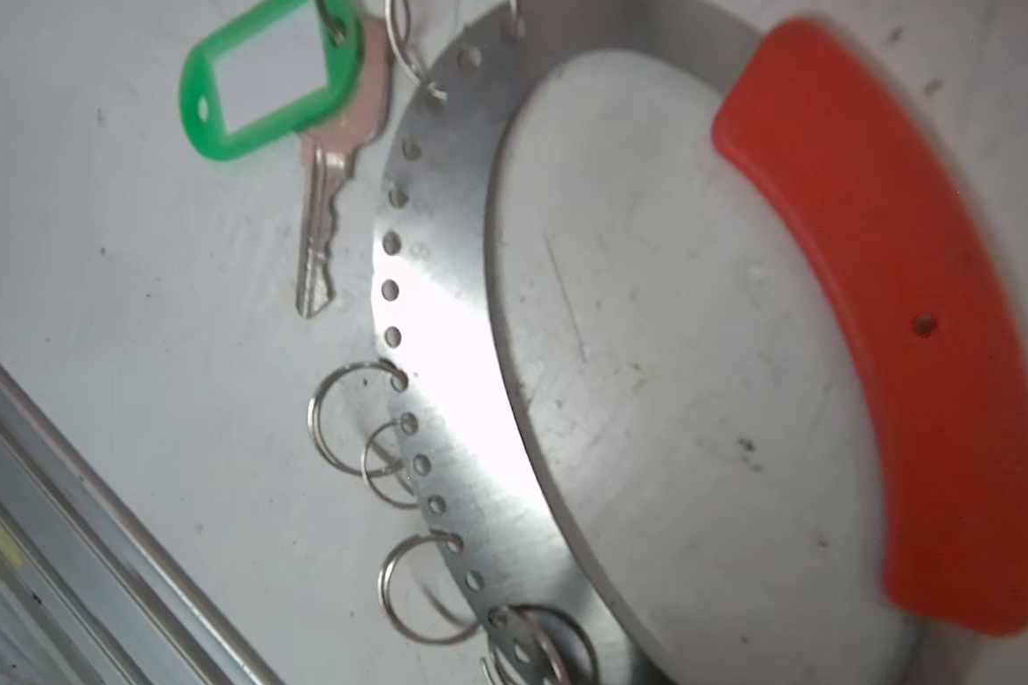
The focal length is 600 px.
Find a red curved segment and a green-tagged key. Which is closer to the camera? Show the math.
Red curved segment: pixel (824, 142), depth: about 8.0 cm
Green-tagged key: pixel (270, 76), depth: about 11.8 cm
Depths: 8.0 < 11.8
Closer: red curved segment
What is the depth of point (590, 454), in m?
0.107
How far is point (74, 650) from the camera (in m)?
0.202
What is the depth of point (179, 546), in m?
0.167
